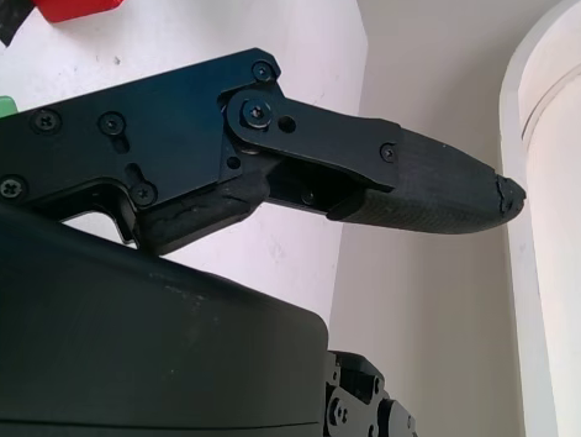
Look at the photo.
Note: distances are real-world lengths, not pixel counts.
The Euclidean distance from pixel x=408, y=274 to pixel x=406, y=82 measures 15.5 inches.
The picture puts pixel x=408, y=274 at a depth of 29.2 inches.
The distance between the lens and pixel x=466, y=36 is 37.2 inches.
